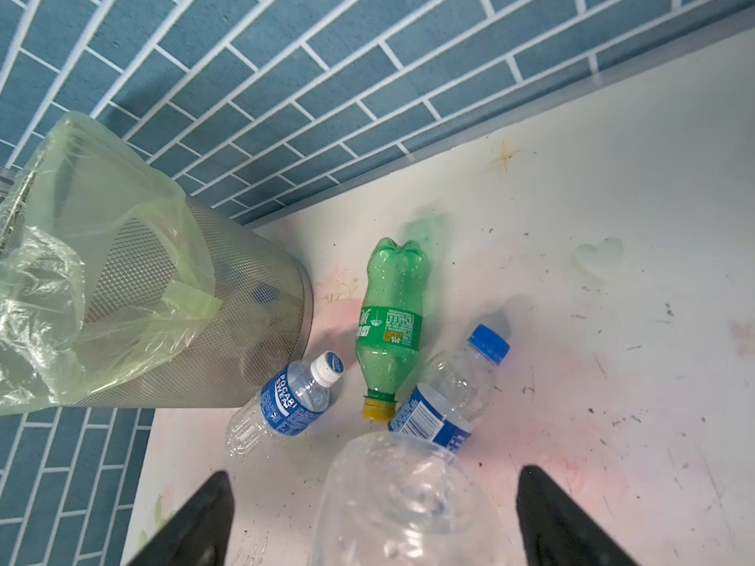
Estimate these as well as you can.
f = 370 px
Which way is the green bottle at 390,320, left or right of the gripper jaws?
right

How much more must the gripper move forward for its fingers to be level with the green bottle at 390,320, in centimetres?
21.9 cm

